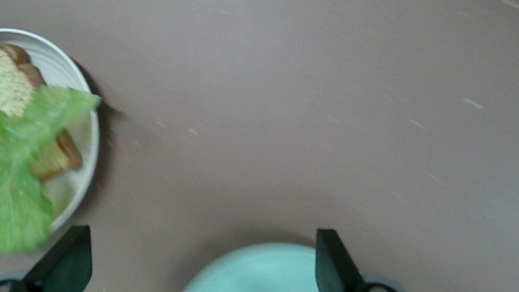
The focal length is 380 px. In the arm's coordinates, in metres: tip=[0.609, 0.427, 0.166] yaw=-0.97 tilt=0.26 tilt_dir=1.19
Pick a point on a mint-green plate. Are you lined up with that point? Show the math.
Mint-green plate: pixel (257, 289)
Spot straight below the gripper: (247, 186)
Gap right in the image ≈ 0.008 m
Gap up in the image ≈ -0.083 m
Image right, in the arm's axes = (cos(yaw), sin(yaw)) = (cos(-0.97), sin(-0.97)) = (0.565, -0.825)
Image up, in the arm's axes = (-sin(yaw), cos(yaw)) = (0.825, 0.565)
Move = gap right × image right + gap up × image up = 0.008 × (0.565, -0.825) + (-0.083) × (0.825, 0.565) = (-0.064, -0.053) m
Goal = tip + move = (0.609, 0.427) + (-0.064, -0.053) = (0.545, 0.374) m
Distance to move = √((-0.064)² + (-0.053)²) = 0.083 m
Lined up (within 0.02 m)? 0.083 ≥ 0.02, so no
